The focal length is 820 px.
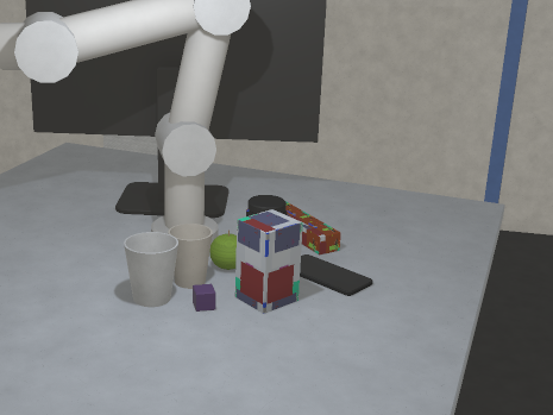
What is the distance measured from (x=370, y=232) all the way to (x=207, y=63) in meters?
0.46

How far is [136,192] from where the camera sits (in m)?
1.70

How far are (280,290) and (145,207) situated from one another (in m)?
0.46

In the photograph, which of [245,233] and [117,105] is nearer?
[245,233]

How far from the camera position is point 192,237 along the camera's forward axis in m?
1.35

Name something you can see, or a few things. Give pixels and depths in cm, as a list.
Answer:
- monitor [146, 75]: 159.3 cm
- box [268, 261]: 122.9 cm
- cup [151, 266]: 122.3 cm
- phone [332, 276]: 137.4 cm

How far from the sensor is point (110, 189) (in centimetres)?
174.0

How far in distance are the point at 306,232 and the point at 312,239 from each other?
0.79 inches

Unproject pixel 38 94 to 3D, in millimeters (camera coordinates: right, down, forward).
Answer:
(-474, -226, 1609)

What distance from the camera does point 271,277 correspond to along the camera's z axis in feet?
4.08

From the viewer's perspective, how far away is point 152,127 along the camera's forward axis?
5.350 feet

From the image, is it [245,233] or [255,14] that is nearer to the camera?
[245,233]

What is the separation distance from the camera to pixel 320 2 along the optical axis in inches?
60.68

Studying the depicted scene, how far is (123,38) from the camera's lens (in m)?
1.26

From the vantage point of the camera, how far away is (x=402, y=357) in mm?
1163

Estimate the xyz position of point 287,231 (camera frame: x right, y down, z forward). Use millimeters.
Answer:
(16, 35, 1238)

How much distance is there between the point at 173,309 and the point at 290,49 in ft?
1.92
